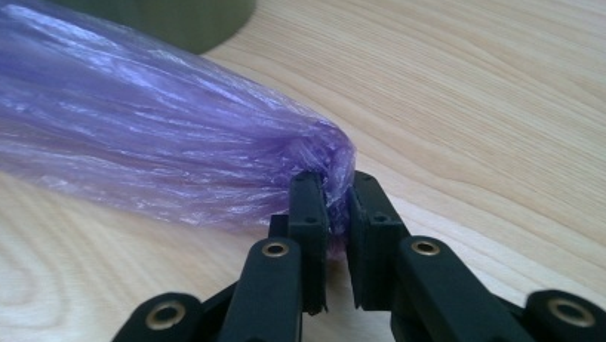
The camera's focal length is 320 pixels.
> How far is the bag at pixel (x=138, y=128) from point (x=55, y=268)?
Estimated: 5.5 cm.
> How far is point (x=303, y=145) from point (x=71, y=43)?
Estimated: 10.8 cm.
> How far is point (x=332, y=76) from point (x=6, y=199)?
Estimated: 15.0 cm.
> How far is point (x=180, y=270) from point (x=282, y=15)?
Estimated: 16.7 cm.
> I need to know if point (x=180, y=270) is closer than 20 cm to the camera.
Yep
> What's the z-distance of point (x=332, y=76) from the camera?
Roughly 17.2 cm from the viewpoint.
